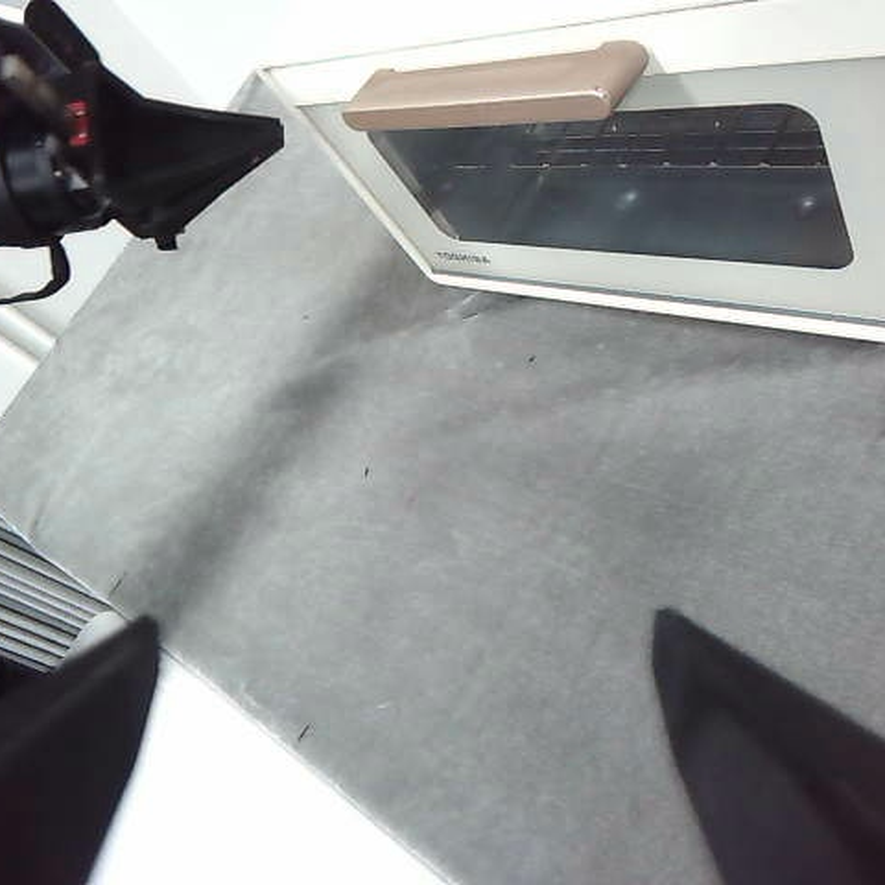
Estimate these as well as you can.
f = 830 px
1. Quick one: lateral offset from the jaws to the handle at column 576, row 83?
0.057 m to the right
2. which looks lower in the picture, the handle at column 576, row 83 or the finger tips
the finger tips
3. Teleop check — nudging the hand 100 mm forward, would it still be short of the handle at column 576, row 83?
yep
